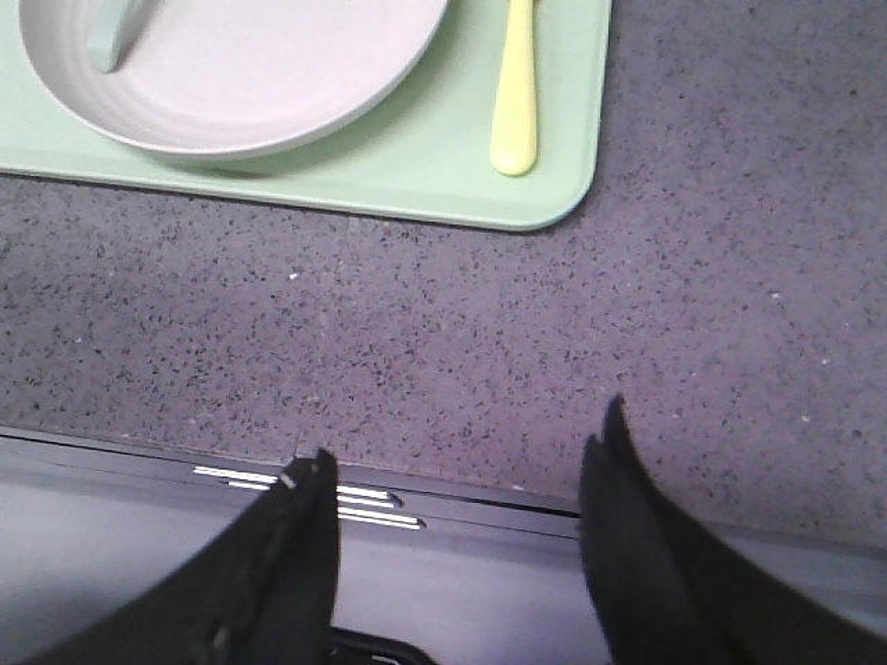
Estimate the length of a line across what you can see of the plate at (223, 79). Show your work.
True span ≈ 17.6 cm
Opposite edges: (40, 79), (401, 79)
Span in pixels = 401 − 40 = 361 px
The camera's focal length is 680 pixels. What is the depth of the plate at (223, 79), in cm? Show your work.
Distance = focal length × true span / span in pixels = 680 × 17.6 / 361 = 33.2 cm
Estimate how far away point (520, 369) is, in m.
0.299
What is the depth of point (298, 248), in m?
0.327
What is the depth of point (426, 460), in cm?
28.7
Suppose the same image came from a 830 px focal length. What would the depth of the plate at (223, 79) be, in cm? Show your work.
Distance = focal length × true span / span in pixels = 830 × 17.6 / 361 = 40.5 cm
